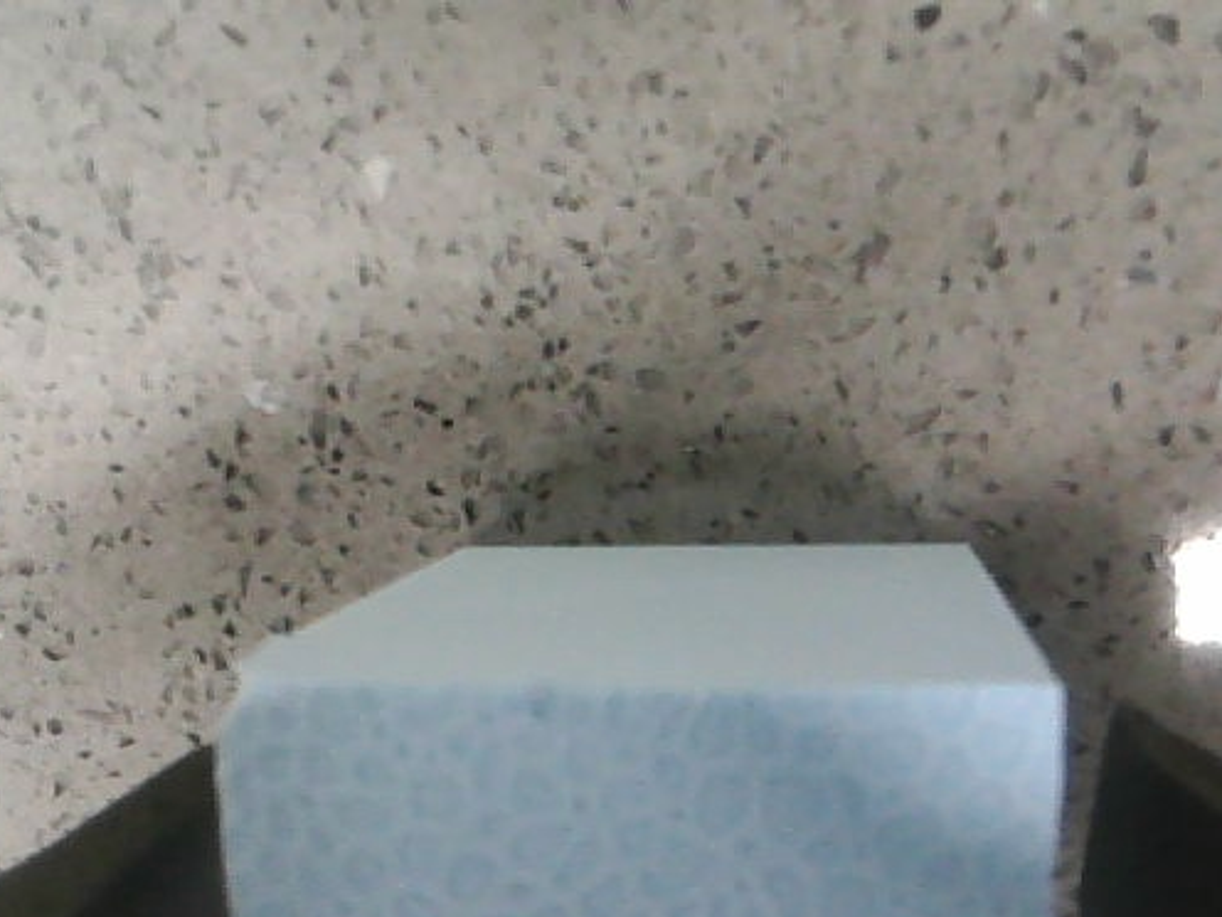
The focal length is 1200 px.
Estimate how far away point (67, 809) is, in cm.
15.6
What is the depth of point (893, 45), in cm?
13.1
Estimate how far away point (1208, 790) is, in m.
0.091
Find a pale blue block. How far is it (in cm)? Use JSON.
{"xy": [639, 861], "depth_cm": 8.3}
